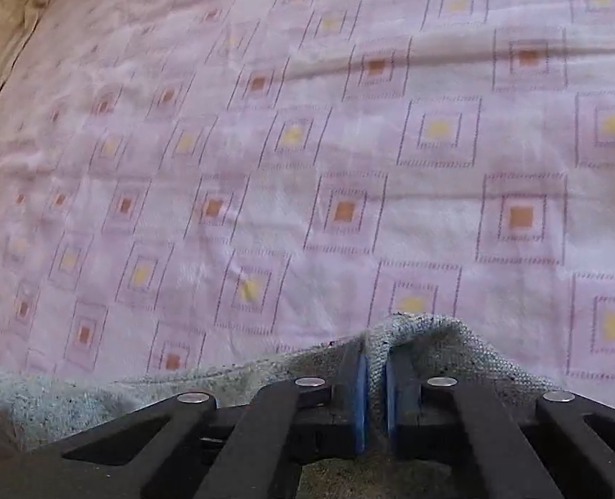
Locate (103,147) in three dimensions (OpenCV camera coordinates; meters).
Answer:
(-0.156, -0.075, 0.381)

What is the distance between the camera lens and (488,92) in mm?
238

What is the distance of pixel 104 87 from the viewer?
426mm

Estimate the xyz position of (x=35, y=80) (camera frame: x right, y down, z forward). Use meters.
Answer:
(-0.323, -0.191, 0.546)

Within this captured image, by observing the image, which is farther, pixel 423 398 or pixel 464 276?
pixel 464 276

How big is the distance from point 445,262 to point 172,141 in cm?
20.6

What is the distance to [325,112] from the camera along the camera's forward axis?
284mm

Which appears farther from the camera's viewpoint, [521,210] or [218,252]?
[218,252]

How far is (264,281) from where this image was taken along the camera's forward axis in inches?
10.07

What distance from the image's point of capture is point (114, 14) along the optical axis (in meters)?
0.50

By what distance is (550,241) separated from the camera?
0.19 meters

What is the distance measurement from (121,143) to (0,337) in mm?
176

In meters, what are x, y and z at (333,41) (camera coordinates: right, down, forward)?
(0.014, -0.125, 0.305)

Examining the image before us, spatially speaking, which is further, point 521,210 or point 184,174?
point 184,174

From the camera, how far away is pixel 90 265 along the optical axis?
332 millimetres

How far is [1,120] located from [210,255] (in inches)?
17.87

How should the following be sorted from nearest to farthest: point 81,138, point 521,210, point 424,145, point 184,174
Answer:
point 521,210 < point 424,145 < point 184,174 < point 81,138

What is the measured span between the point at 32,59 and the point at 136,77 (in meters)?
0.30

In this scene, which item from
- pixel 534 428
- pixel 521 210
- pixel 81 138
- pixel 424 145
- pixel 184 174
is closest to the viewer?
pixel 534 428

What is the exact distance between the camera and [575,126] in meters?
0.21

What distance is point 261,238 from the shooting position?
0.878ft

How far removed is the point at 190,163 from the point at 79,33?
346mm

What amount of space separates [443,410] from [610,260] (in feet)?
0.41
